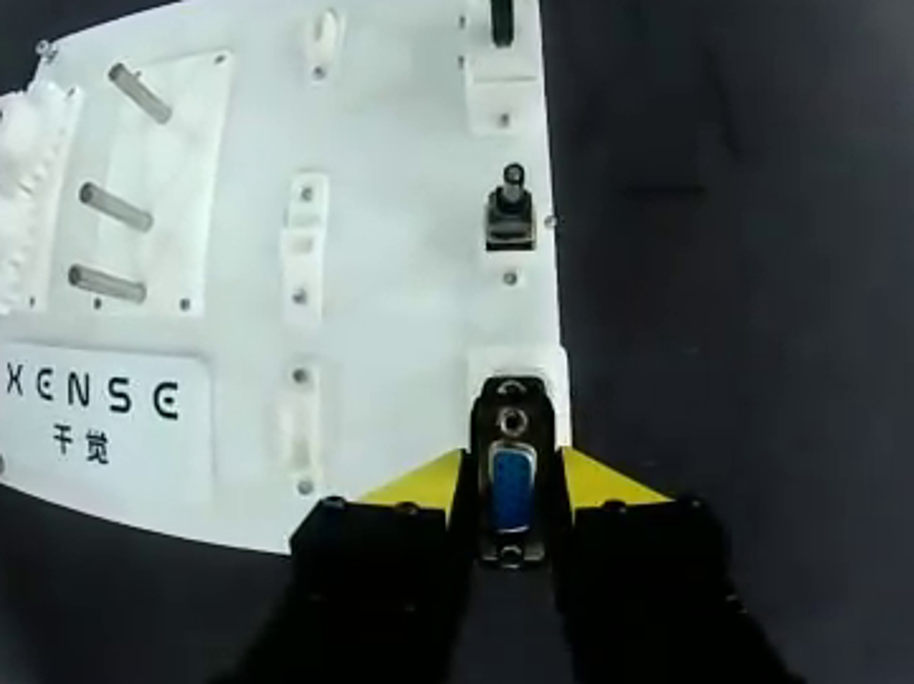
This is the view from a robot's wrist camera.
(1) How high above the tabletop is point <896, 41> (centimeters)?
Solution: 0.0
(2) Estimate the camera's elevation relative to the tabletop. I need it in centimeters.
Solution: 19.9
